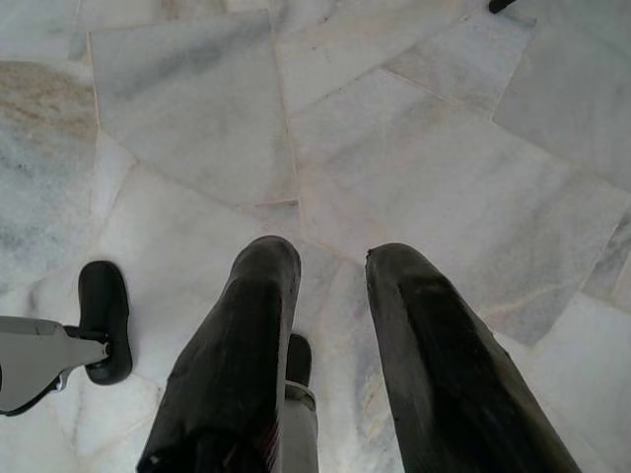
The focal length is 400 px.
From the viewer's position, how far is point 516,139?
27.62 inches

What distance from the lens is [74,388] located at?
25.31 inches

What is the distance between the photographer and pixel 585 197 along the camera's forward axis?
0.701 m

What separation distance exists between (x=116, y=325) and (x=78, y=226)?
179mm

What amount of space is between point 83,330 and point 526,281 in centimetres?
72.0

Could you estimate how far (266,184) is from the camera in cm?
67.3

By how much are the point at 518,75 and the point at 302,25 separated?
15.61 inches

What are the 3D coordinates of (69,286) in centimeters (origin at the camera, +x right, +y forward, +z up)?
(-40.5, 65.0, -8.8)

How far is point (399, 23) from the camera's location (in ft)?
2.304

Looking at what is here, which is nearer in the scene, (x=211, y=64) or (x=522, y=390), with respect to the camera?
(x=522, y=390)

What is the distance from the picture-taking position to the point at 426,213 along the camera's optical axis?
68.3 centimetres

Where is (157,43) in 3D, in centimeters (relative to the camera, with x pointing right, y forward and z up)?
(-27.2, 67.8, 32.4)

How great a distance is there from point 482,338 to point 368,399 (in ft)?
2.129

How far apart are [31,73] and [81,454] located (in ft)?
2.089

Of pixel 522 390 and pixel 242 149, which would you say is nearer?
pixel 522 390

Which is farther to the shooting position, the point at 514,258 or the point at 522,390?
the point at 514,258

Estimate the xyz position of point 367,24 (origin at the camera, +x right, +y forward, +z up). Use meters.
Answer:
(0.091, 0.699, 0.369)

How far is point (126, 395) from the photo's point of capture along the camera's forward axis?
2.113 ft

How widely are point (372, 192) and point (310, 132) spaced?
14.8 centimetres

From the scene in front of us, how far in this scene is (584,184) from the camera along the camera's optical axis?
0.702 m

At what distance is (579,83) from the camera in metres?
0.717
